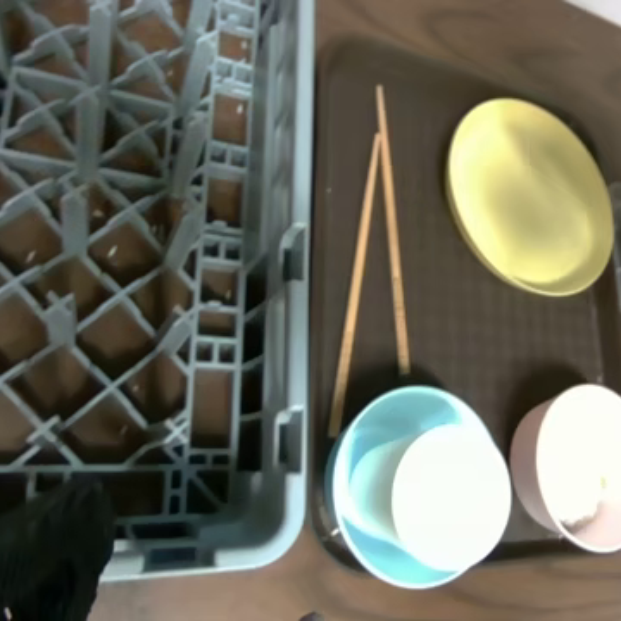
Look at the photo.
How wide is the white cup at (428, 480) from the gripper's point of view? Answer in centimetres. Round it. Approximately 9 cm.
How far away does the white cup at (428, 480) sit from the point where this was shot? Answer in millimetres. Approximately 306 mm.
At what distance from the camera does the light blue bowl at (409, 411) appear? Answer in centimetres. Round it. Approximately 36 cm.
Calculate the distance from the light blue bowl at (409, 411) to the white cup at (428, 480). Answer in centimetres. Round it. Approximately 6 cm.
